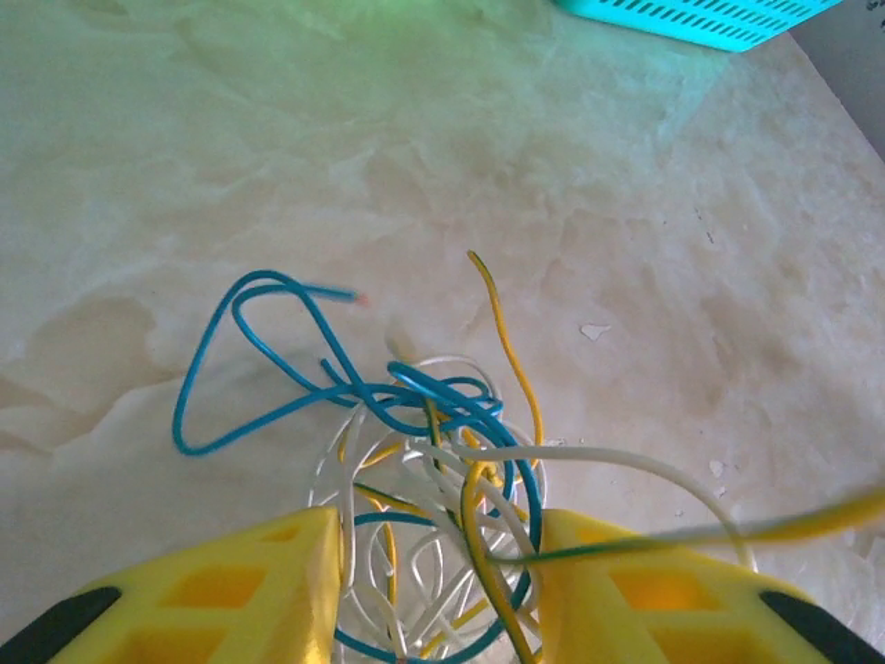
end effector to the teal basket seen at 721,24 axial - 0.307 m.
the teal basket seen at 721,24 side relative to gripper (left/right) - Right.
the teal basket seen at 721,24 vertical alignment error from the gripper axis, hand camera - Up 0.099 m.
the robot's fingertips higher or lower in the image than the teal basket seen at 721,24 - Lower.
